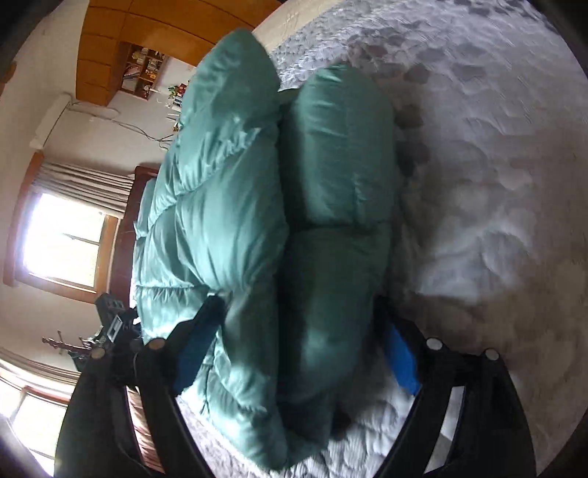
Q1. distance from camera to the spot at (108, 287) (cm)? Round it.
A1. about 187 cm

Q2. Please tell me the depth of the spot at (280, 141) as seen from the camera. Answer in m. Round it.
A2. about 0.11 m

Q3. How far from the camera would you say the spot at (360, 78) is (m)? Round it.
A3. about 0.10 m

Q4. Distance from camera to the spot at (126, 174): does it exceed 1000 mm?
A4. yes

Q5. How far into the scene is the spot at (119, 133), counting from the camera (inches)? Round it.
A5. about 79 in

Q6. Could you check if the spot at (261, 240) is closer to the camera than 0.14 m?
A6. yes

